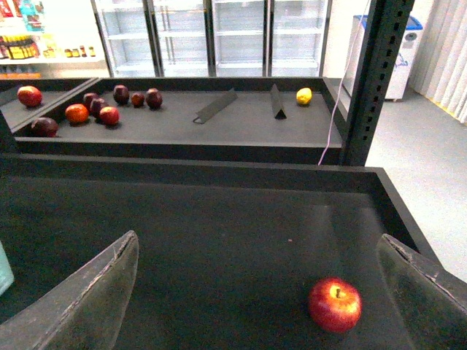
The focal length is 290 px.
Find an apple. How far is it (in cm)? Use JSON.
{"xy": [335, 305], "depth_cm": 44.2}
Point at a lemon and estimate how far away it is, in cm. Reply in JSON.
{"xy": [304, 95], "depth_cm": 133.5}
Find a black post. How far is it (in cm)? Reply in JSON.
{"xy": [372, 79], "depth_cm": 65.6}
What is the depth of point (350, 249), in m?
0.626
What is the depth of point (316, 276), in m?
0.567
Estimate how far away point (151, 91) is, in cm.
133.6
